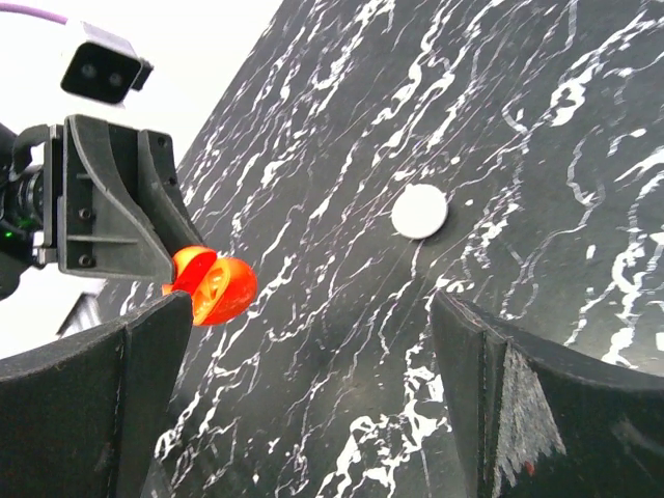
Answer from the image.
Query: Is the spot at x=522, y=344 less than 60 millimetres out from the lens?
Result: no
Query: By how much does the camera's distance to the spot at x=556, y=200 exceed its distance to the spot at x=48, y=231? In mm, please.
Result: ~48 millimetres
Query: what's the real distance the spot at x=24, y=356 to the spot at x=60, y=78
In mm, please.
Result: ~237 millimetres
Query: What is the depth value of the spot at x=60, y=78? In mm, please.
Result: ~253 millimetres
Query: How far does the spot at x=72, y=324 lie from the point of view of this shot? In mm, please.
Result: ~747 millimetres
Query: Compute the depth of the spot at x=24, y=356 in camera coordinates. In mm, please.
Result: ~85 millimetres
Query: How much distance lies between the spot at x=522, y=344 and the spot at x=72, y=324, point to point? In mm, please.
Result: ~847 millimetres
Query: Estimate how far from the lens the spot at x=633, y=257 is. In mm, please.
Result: ~263 millimetres
